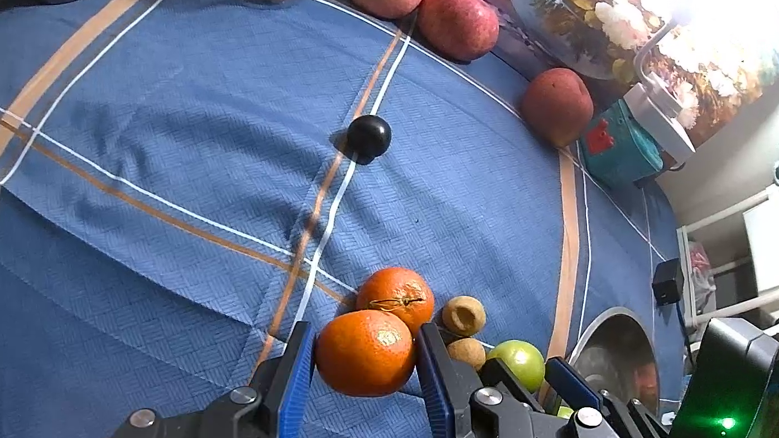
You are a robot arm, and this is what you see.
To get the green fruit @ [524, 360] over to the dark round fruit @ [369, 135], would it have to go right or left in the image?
left

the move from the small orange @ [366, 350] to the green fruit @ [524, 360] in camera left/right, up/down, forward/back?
3.8in right, then 1.5in down, then 3.0in forward

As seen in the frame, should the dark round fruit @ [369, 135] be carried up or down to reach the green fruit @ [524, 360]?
down

